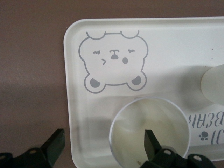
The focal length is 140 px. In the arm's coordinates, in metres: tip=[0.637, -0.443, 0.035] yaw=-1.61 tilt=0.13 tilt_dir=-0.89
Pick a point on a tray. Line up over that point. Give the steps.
Tray: at (168, 38)
Going straight down, the gripper lands at: (103, 127)
Gap right in the picture ~ 0.102 m
Gap up in the picture ~ 0.131 m
Picture right, in the arm's axes = (cos(yaw), sin(yaw)) = (cos(-1.61), sin(-1.61)) = (-0.039, -0.999)
Picture up, in the arm's axes = (-sin(yaw), cos(yaw)) = (0.999, -0.039)
Move = gap right * picture right + gap up * picture up = 0.102 * (-0.039, -0.999) + 0.131 * (0.999, -0.039) = (0.127, -0.107) m
New position = tip + move = (0.637, -0.443) + (0.127, -0.107) = (0.764, -0.550) m
Distance to move = sqrt(0.127**2 + (-0.107)**2) = 0.166 m
Lined up before the move (within 0.02 m)? 0.166 >= 0.02, so no
